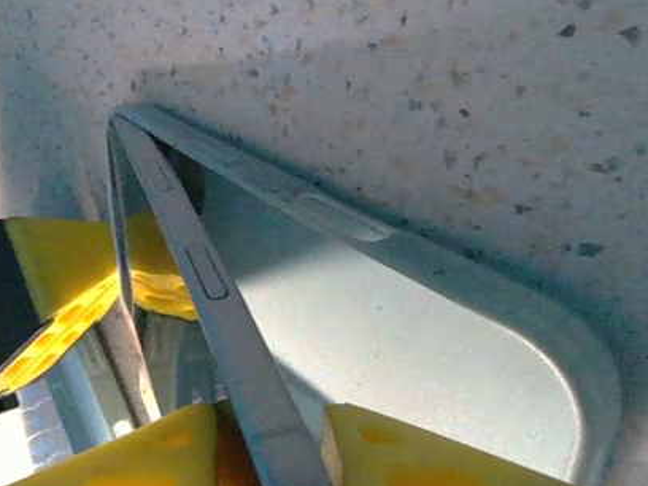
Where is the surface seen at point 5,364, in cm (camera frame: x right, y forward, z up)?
(-9.6, 18.1, -3.7)

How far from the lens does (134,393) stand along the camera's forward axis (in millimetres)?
245

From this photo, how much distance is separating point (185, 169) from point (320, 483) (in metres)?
0.110

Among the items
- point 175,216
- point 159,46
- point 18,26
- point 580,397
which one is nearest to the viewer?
point 580,397

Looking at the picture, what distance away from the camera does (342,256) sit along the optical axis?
13.4cm

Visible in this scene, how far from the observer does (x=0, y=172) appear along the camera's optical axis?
0.999ft

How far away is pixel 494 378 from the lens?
113mm

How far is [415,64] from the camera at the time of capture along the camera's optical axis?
0.358 feet

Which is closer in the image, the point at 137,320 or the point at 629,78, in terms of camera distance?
the point at 629,78

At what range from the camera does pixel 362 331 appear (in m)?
0.136

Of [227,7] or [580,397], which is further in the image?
[227,7]

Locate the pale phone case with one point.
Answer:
(443,343)

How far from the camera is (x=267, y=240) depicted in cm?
15.2

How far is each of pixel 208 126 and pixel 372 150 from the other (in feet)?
0.183

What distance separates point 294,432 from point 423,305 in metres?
0.049

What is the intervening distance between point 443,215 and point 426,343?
0.026 meters

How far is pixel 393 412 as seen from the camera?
13.7 cm

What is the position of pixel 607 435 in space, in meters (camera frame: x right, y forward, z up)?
(0.043, 0.100, -0.029)
